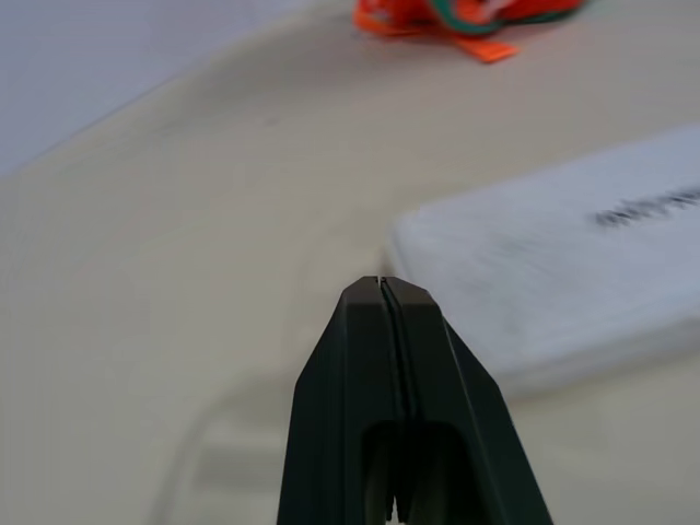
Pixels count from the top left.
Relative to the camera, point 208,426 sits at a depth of 16.8 cm.
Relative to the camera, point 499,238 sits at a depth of 16.1 cm.
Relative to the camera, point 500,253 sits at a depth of 15.6 cm.
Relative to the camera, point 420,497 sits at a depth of 6.4 cm.
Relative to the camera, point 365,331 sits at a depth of 7.1 cm.
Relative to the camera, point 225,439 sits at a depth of 16.2 cm.
